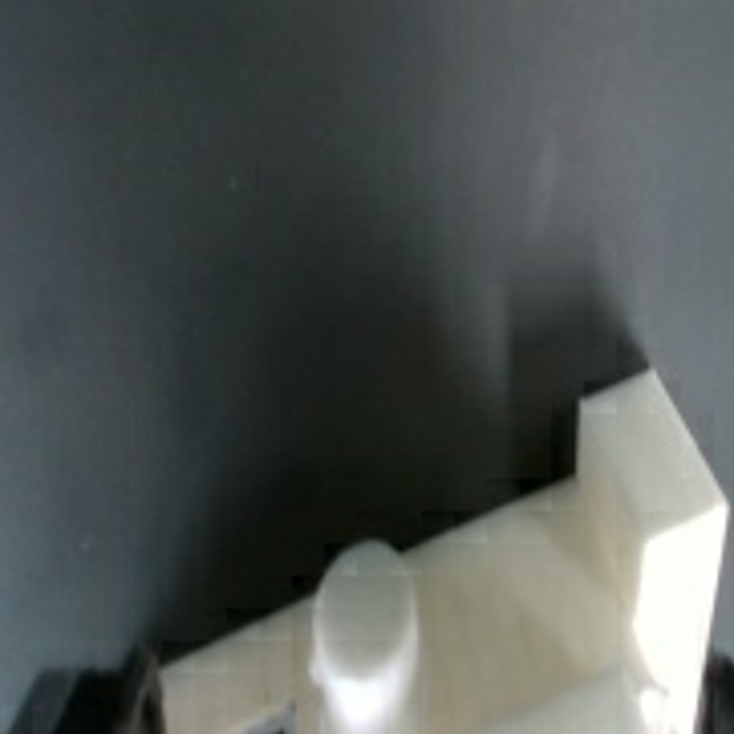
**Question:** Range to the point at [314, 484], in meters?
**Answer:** I'd say 0.151 m.

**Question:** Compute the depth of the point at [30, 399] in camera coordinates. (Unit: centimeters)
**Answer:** The camera is 12.9 cm from the point at [30, 399].

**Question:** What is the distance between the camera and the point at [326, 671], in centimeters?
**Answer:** That's 12.3 cm.

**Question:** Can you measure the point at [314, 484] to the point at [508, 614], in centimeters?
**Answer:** About 4.9 cm, straight-line.

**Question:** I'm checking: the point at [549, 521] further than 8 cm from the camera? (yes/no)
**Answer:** Yes.

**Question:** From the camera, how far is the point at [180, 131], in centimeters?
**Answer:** About 11.7 cm from the camera.

